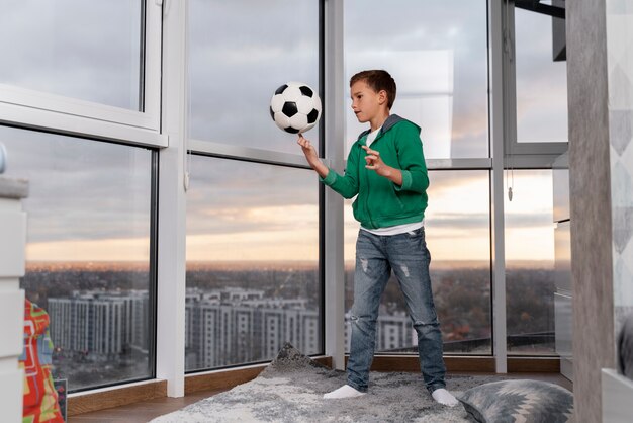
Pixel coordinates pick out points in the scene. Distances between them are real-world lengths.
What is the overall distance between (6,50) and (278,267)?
1438 mm

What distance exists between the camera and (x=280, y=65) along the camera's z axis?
126 inches

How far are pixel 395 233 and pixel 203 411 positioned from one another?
889mm

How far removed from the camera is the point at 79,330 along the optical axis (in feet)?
7.94

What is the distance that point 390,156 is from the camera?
2.65 m

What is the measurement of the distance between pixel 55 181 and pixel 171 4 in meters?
0.82

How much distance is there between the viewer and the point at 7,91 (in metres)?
2.16

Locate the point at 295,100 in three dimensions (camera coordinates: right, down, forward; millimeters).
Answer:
(-74, -394, 2627)

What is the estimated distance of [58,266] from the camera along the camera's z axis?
2344 mm

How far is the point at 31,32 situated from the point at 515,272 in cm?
224

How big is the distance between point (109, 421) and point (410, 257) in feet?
3.67

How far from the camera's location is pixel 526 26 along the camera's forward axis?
3.42 meters

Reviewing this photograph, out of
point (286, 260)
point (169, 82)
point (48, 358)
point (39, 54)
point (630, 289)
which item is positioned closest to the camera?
point (630, 289)

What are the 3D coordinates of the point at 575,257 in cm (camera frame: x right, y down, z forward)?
(53, 9, 151)

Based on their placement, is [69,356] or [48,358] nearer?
[48,358]

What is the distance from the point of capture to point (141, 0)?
2.69m

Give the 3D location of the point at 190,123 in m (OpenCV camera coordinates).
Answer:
(-0.48, -0.34, 2.83)

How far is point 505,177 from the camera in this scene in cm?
333

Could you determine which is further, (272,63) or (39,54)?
(272,63)

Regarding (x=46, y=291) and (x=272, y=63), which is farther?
(x=272, y=63)

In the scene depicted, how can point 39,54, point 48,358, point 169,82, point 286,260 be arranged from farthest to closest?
1. point 286,260
2. point 169,82
3. point 39,54
4. point 48,358

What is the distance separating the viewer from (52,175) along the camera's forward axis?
233cm

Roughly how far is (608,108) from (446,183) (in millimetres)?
2115
